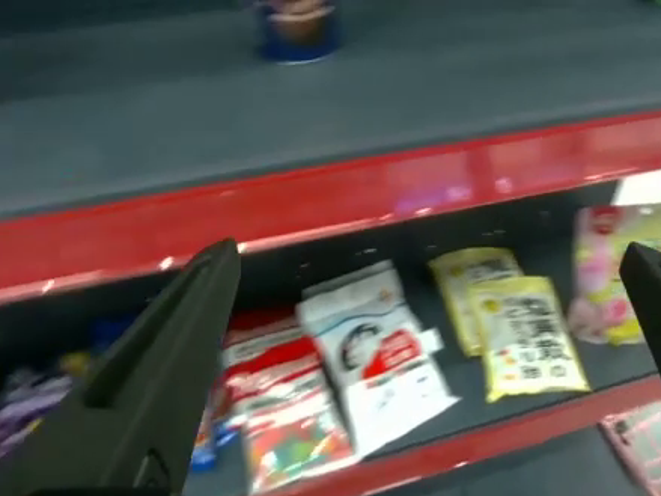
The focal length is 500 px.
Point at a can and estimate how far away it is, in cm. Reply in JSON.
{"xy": [298, 21], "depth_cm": 35.9}
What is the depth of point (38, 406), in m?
0.613
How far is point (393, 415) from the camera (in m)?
0.602
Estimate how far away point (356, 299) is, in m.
0.676
